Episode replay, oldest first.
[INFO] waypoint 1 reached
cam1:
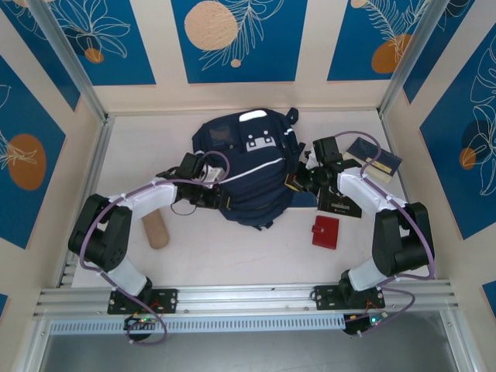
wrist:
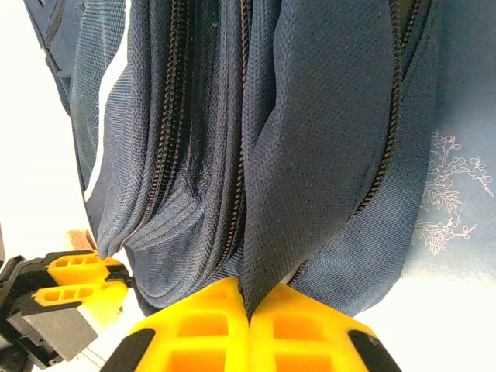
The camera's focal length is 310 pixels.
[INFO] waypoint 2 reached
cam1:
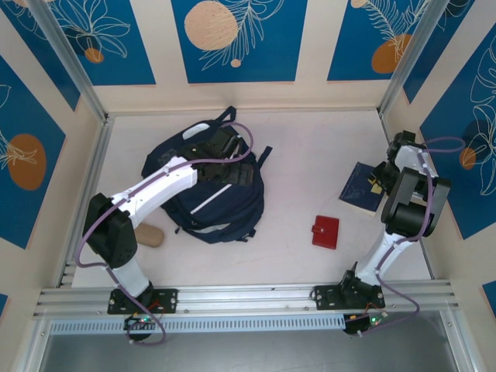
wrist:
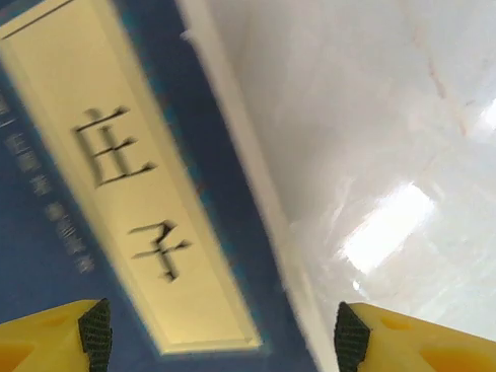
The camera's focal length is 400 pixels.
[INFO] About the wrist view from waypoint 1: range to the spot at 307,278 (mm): 152
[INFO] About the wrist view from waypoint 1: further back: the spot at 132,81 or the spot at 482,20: spot at 482,20
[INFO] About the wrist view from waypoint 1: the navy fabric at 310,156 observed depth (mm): 70
